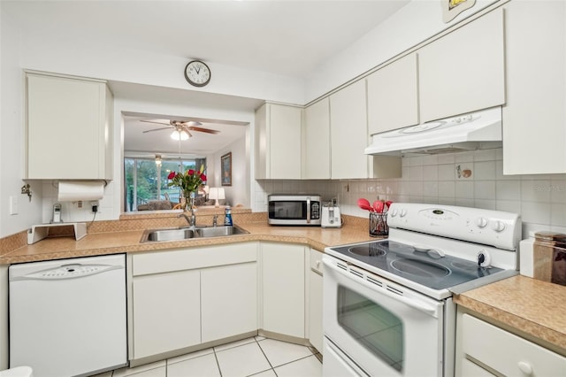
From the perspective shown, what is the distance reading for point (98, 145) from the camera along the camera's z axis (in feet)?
6.25

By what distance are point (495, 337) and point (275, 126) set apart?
2.09 m

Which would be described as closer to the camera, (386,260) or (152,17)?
(386,260)

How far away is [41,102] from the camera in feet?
5.80

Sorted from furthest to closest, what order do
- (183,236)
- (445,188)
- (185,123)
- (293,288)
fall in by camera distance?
(185,123) → (183,236) → (293,288) → (445,188)

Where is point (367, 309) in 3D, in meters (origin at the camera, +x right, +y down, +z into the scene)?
(0.42, 0.60, 1.30)

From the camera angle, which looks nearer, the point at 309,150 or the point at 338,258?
the point at 338,258

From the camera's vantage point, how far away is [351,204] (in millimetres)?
2439

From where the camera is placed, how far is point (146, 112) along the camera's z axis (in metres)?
2.35

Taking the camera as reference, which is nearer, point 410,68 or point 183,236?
point 410,68

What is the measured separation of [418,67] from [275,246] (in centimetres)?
150

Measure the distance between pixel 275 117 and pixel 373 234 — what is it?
136 cm

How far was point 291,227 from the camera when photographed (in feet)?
7.72

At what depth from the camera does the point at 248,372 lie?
1732 millimetres

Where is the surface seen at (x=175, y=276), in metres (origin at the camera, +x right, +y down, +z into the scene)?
(-0.75, 0.61, 1.83)

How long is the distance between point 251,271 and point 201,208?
1.05 m

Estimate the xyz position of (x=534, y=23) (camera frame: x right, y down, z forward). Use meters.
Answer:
(0.98, -0.64, 1.03)

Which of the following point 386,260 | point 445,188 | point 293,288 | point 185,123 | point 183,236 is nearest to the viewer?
point 386,260

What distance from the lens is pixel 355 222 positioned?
235 centimetres

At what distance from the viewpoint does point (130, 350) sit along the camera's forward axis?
1738 mm

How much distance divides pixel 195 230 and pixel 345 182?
146 centimetres

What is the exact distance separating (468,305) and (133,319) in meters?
1.89

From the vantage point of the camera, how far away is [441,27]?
53.1 inches
